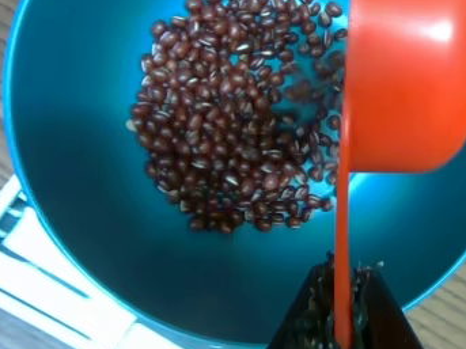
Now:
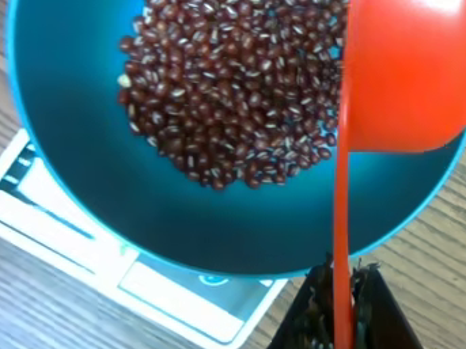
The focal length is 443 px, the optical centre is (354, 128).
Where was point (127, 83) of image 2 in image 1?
[134, 128]
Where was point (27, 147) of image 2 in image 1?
[19, 196]
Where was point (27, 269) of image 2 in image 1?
[11, 334]
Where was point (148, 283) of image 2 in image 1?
[148, 347]
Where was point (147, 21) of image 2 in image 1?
[156, 59]
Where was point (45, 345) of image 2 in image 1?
out of view
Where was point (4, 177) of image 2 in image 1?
out of view
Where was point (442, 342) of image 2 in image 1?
out of view
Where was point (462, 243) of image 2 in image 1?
out of view
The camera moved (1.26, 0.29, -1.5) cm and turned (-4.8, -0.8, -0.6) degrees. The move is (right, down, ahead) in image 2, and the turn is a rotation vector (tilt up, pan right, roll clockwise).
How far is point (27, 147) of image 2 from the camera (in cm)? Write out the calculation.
In image 1: (19, 196)
Lens distortion: too large to triangulate
Estimated depth ≈ 21.1 cm
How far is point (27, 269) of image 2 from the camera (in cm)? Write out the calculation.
In image 1: (11, 334)
Lens distortion: too large to triangulate
Estimated depth ≈ 22.8 cm
